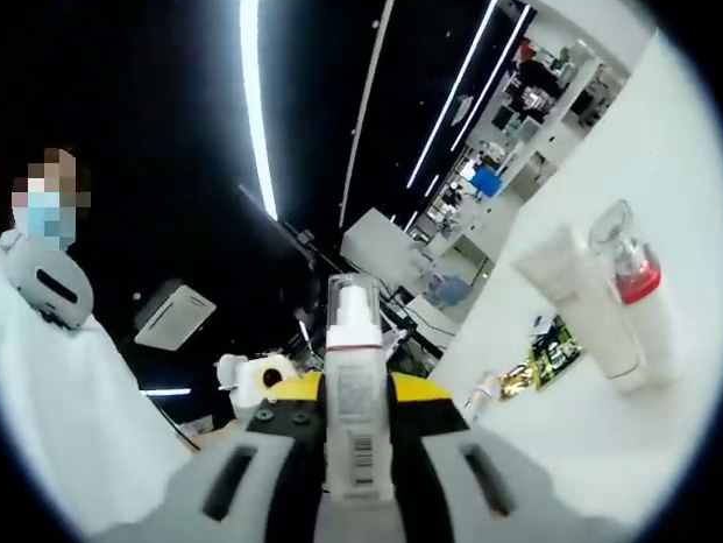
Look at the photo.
[INFO] closer to viewer point <378, 472> vs point <233, 214>: point <378, 472>
[INFO] d(point <290, 191>, point <440, 113>): 3.40 m
[INFO] estimated depth of point <501, 97>: 3.33 m
[INFO] nearest pick (point <344, 176>, point <290, 191>): point <290, 191>
[INFO] more remote of point <156, 305> and point <440, 113>: point <440, 113>
[INFO] distance point <156, 305> to point <233, 214>: 1.50 m
